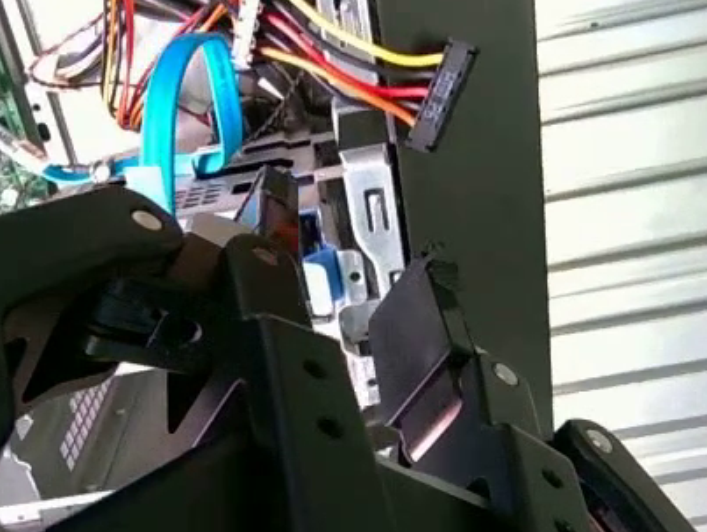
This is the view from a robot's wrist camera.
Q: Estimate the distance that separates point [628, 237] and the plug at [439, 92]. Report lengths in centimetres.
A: 25.7 centimetres.
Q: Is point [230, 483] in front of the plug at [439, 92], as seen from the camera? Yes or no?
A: Yes.
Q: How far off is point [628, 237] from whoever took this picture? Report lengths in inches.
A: 14.9 inches.
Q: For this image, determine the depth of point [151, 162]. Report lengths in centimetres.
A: 15.9 centimetres.
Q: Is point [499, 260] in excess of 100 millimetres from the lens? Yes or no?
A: Yes.
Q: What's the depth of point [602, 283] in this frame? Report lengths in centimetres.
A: 38.9 centimetres.
